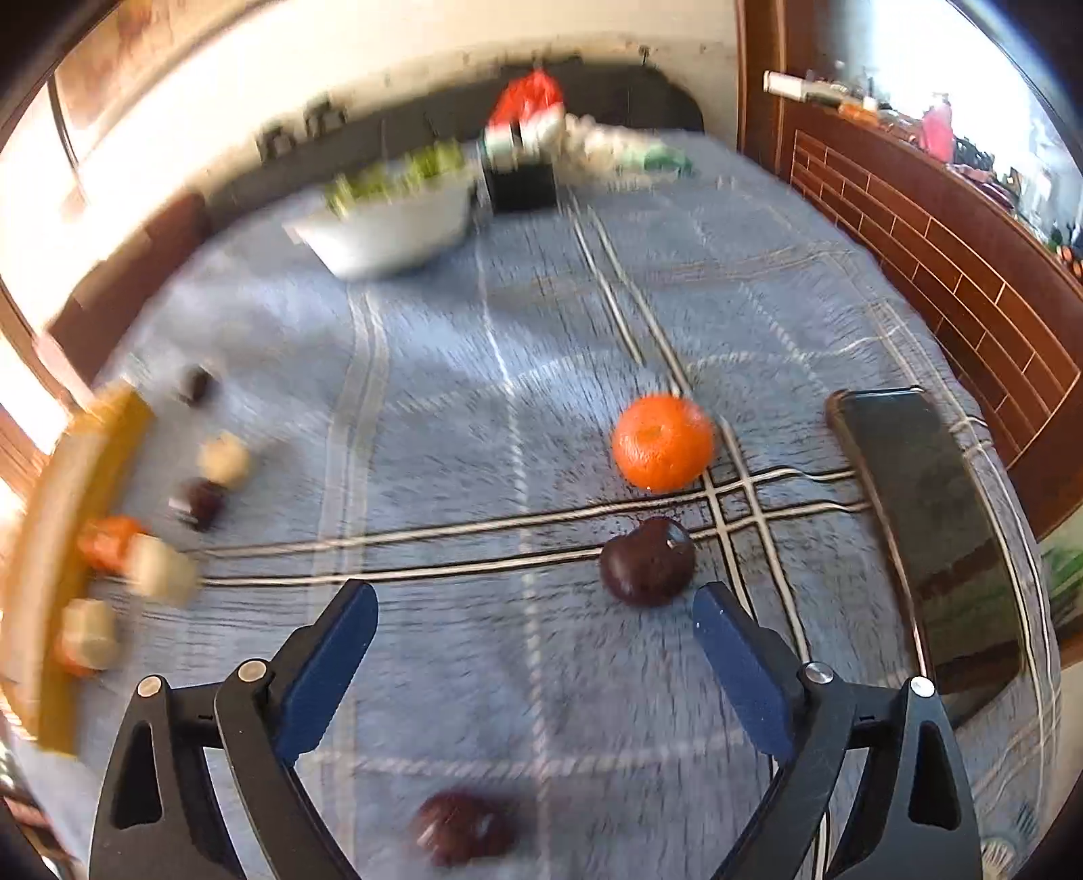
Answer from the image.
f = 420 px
<question>What is the camera-relative position of the dark plum, in meters, with the axes x right, y down, z forward?</question>
<answer>(0.035, 0.028, 0.123)</answer>
<question>Tell me the x, y and z of the mandarin as seen from the camera, in meters, with x right, y down, z forward.</question>
<answer>(0.044, -0.009, 0.135)</answer>
